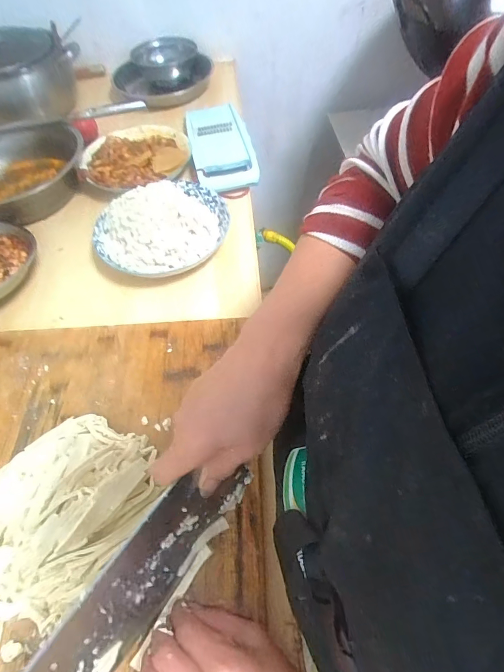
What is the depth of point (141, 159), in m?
0.710
